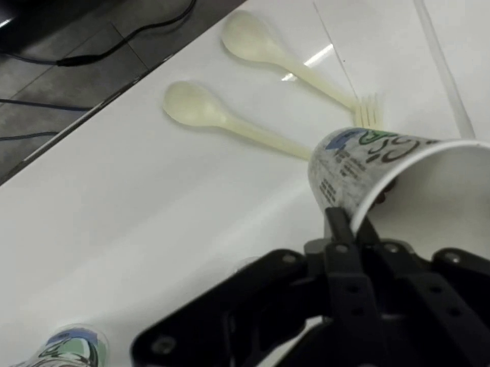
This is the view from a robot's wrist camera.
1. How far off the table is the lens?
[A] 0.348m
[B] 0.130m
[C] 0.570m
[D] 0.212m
A
